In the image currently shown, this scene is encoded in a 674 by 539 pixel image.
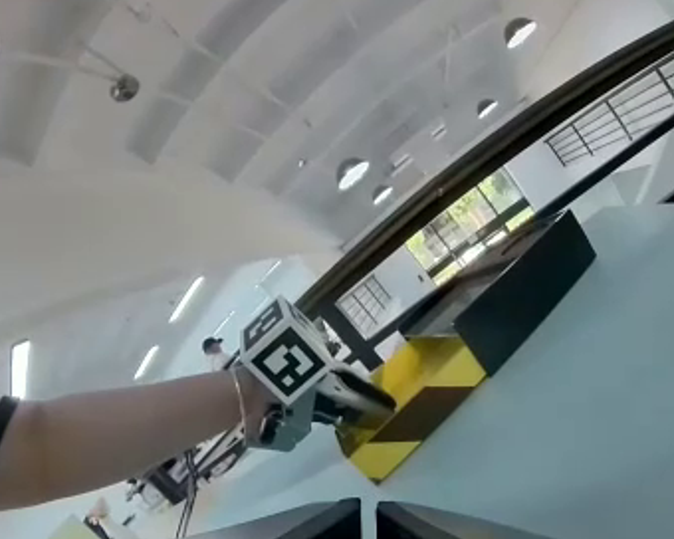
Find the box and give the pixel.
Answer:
(415, 385)

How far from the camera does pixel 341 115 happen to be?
4927 mm

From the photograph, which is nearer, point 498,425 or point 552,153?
point 498,425

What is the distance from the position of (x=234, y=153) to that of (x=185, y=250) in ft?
6.027

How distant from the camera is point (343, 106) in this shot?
4780 millimetres

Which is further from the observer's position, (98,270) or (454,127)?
(454,127)

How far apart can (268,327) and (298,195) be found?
580.9cm

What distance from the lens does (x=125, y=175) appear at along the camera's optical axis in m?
2.923

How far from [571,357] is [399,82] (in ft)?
19.158

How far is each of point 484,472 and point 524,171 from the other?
7590mm

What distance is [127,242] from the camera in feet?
8.307

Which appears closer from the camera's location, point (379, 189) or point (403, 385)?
point (403, 385)

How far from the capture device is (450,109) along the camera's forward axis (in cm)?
587.1

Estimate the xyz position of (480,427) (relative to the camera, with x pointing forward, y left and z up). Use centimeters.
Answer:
(22.6, -13.1, -13.8)

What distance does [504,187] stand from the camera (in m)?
6.266

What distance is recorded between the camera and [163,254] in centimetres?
282.5

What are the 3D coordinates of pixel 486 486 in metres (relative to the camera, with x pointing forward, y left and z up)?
(0.161, -0.108, -0.151)

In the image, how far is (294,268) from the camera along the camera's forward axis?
219.44 inches
